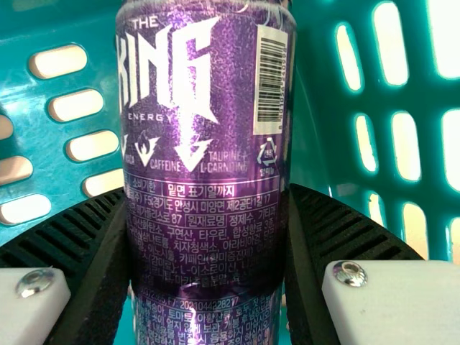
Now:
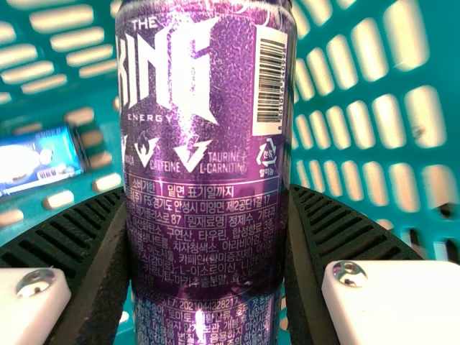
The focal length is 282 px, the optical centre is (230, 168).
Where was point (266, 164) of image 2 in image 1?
moved
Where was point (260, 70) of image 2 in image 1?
moved
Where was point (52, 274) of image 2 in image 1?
on the gripper
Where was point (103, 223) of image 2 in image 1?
on the gripper
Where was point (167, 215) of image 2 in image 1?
moved
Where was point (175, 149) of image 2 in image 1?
moved
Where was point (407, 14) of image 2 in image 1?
out of view
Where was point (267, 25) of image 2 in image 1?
moved
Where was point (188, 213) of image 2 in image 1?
moved
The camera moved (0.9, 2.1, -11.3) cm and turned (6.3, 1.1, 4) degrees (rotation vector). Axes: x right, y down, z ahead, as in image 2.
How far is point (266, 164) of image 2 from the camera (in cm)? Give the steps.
Match in image 1: it moved, so can't triangulate
Depth by eye ≈ 8.4 cm
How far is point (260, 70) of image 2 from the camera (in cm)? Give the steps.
Match in image 1: it moved, so can't triangulate
Depth by eye ≈ 7.7 cm
